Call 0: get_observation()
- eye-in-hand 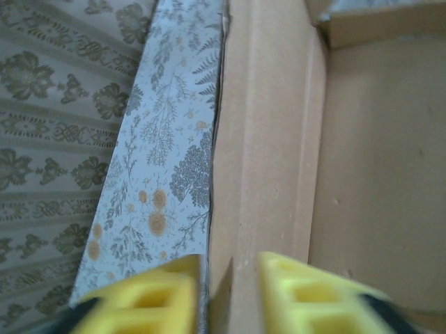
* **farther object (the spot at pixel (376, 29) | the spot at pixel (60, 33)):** The spot at pixel (60, 33)
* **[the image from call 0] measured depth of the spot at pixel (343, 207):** 29.4 cm
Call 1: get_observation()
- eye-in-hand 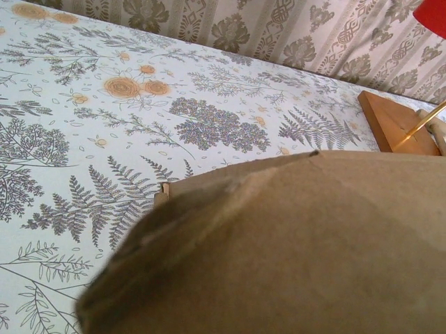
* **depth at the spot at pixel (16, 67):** 28.8 cm
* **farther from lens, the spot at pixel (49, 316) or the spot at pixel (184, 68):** The spot at pixel (184, 68)
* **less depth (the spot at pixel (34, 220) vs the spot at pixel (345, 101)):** The spot at pixel (34, 220)
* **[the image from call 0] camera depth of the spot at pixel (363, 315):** 5.5 cm
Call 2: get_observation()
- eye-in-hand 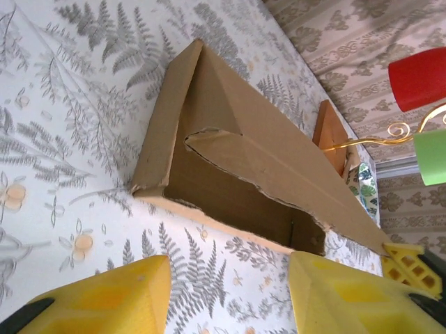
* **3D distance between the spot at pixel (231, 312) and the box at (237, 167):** 21.5 cm
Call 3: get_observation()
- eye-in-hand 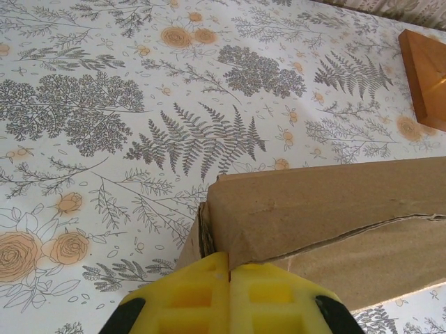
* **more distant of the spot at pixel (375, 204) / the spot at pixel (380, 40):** The spot at pixel (380, 40)
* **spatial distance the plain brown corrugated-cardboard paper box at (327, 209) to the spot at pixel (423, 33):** 64.9 cm
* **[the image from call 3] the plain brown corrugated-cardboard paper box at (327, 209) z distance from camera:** 10.8 cm
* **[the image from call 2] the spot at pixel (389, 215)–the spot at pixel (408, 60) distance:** 59.9 cm
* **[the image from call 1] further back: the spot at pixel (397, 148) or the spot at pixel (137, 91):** The spot at pixel (397, 148)
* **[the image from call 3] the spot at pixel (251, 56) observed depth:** 38.5 cm
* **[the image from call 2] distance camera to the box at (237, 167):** 16.2 cm
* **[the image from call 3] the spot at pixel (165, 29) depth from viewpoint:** 36.3 cm
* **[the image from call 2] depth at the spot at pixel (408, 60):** 40.3 cm
